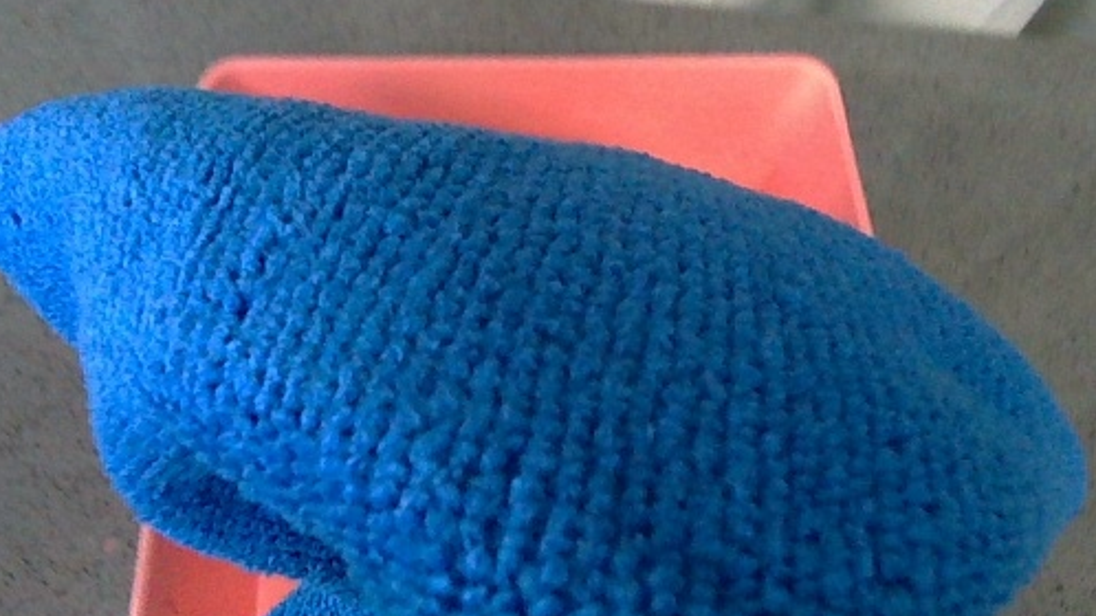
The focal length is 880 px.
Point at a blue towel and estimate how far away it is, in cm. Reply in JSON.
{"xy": [674, 485], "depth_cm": 6.3}
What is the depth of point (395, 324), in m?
0.070
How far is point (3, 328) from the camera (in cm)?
40.4
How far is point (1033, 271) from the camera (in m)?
0.445
